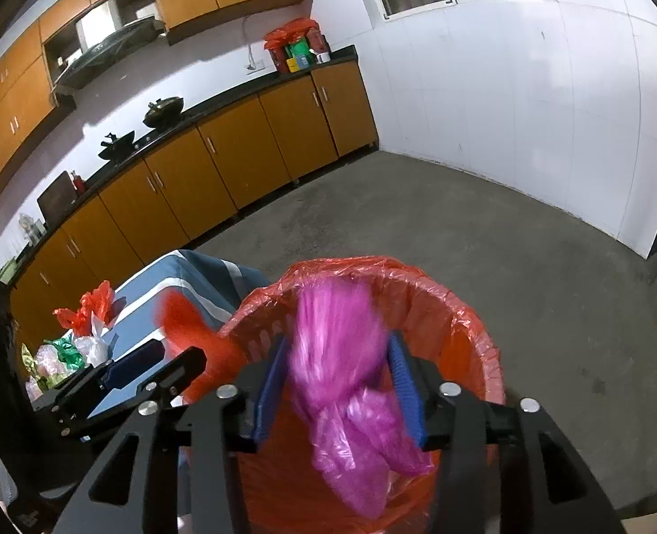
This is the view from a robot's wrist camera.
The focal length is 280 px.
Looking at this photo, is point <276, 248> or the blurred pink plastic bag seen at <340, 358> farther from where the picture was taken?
point <276, 248>
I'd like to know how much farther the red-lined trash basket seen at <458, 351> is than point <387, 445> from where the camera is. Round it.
13 cm
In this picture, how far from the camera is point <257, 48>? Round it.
163 cm
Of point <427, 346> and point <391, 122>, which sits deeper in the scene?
point <391, 122>
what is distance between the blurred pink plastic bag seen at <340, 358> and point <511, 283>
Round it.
89 cm
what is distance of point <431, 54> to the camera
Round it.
104 cm
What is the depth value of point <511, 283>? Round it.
76 cm
